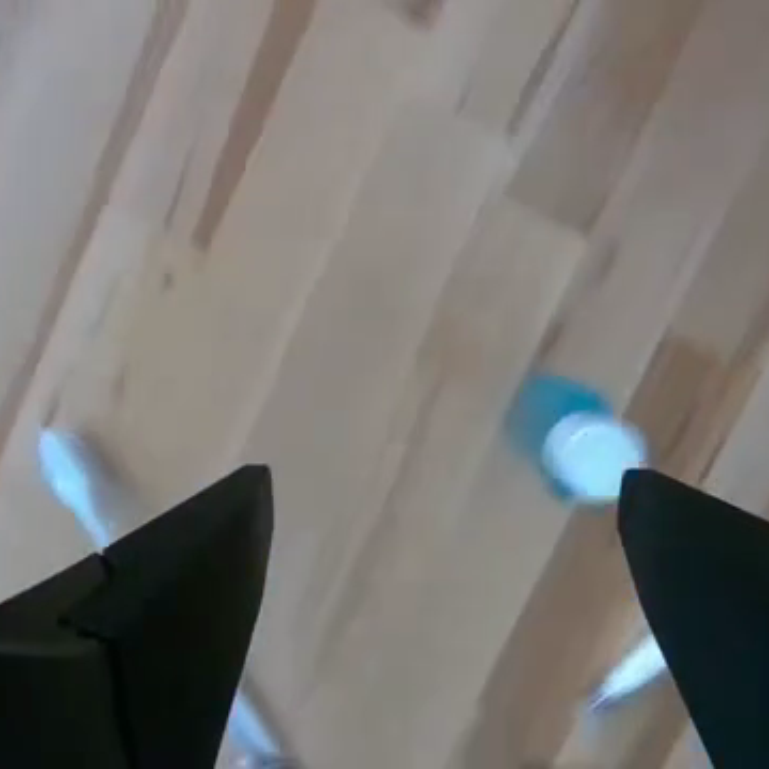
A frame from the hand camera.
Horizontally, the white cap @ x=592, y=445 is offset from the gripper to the right.
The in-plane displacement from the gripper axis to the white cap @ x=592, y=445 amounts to 1.8 inches to the right and 0.9 inches down.
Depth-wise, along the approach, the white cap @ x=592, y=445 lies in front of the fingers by 3.0 inches.
